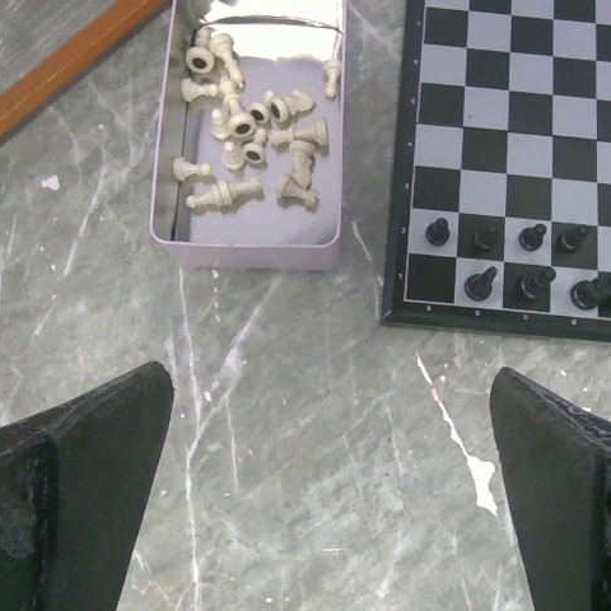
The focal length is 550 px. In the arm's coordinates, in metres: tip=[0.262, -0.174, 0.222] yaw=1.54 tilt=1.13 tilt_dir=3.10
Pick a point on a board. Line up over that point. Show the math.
Board: at (593, 111)
Where the gripper would land: (330, 414)
Offset right in the image ≈ 0.183 m
Offset up in the image ≈ 0.213 m
Image right, in the arm's axes = (cos(yaw), sin(yaw)) = (cos(1.54), sin(1.54)) = (0.031, 1.000)
Image up, in the arm's axes = (-sin(yaw), cos(yaw)) = (-1.000, 0.031)
Move = offset right * image right + offset up * image up = 0.183 * (0.031, 1.000) + 0.213 * (-1.000, 0.031) = (-0.207, 0.190) m
Goal = tip + move = (0.262, -0.174) + (-0.207, 0.190) = (0.055, 0.016) m
Length of the move = sqrt((-0.207)^2 + 0.190^2) = 0.281 m
Lined up to begin with (within 0.02 m)? 0.281 >= 0.02, so no
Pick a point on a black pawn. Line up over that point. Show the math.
Black pawn: at (477, 285)
Where the gripper would land: (330, 414)
Offset right in the image ≈ 0.092 m
Offset up in the image ≈ 0.080 m
Image right, in the arm's axes = (cos(yaw), sin(yaw)) = (cos(1.54), sin(1.54)) = (0.031, 1.000)
Image up, in the arm's axes = (-sin(yaw), cos(yaw)) = (-1.000, 0.031)
Move = offset right * image right + offset up * image up = 0.092 * (0.031, 1.000) + 0.080 * (-1.000, 0.031) = (-0.077, 0.094) m
Goal = tip + move = (0.262, -0.174) + (-0.077, 0.094) = (0.185, -0.080) m
Length of the move = sqrt((-0.077)^2 + 0.094^2) = 0.122 m
Lined up to begin with (within 0.02 m)? 0.122 >= 0.02, so no
